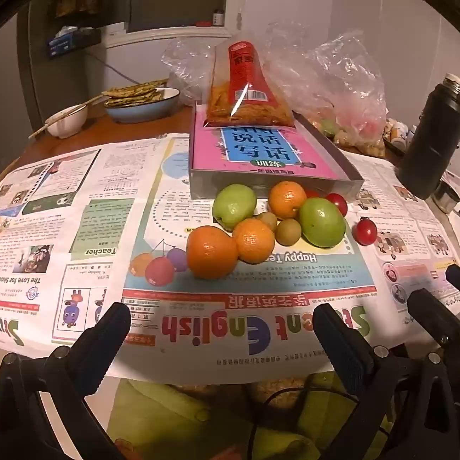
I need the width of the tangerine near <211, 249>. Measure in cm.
3.9
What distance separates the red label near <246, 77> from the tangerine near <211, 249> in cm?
35.6
